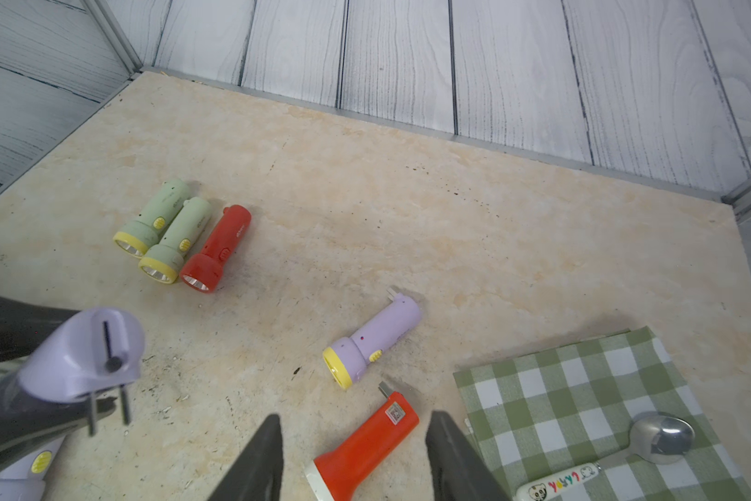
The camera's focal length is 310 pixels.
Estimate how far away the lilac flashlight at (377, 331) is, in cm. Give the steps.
Real size ≈ 11.7 cm
Endpoints: (332, 374), (412, 299)
Size in the image = √((412 - 332)² + (374 - 299)²) = 110 px
Depth = focal length × real size / size in the image = 310 × 11.7 / 110 = 33.0 cm
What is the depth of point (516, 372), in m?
0.325
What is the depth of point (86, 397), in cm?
14.0
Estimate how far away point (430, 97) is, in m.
0.521
